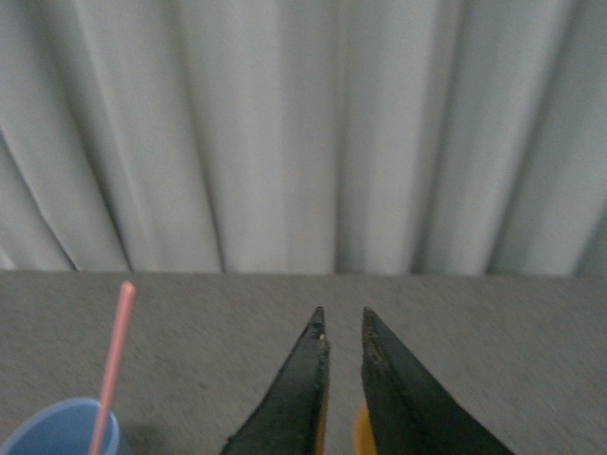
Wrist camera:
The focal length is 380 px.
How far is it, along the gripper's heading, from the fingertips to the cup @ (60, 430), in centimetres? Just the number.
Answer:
9
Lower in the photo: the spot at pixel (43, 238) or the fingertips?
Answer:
the fingertips
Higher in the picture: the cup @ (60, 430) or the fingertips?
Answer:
the fingertips
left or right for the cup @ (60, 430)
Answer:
left
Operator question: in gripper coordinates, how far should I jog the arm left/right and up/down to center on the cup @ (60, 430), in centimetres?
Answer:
left by 19; down by 20
